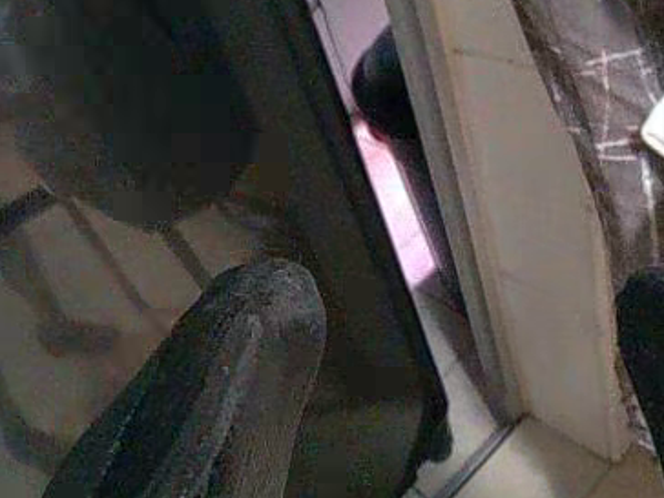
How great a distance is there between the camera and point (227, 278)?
9.4 centimetres

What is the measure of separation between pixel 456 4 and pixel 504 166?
16.2 centimetres

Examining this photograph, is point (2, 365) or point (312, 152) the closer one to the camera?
point (2, 365)

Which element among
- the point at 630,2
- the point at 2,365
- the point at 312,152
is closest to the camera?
the point at 630,2

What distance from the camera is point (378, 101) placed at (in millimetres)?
880

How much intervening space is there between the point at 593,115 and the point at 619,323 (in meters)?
0.259

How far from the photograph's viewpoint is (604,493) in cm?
79.5

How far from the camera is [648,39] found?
1.023 ft

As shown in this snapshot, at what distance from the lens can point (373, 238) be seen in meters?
0.752

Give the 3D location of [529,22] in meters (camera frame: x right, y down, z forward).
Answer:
(0.095, -0.108, 0.341)

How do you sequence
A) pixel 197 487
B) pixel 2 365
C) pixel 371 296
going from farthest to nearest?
pixel 371 296 → pixel 2 365 → pixel 197 487

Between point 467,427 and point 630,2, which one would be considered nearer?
point 630,2

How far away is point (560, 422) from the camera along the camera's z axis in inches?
34.79

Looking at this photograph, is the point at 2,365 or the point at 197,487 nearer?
the point at 197,487

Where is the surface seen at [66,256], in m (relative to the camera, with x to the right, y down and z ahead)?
(-0.175, 0.005, 0.511)

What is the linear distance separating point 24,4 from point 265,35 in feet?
0.571

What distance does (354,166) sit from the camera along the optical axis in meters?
0.707

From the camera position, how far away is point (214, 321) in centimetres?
8.1

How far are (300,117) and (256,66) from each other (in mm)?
68

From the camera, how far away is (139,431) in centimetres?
6.9

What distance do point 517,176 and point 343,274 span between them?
20.1cm

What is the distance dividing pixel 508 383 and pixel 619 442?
0.495 ft

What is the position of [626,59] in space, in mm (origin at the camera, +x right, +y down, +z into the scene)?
(134, -86, 319)
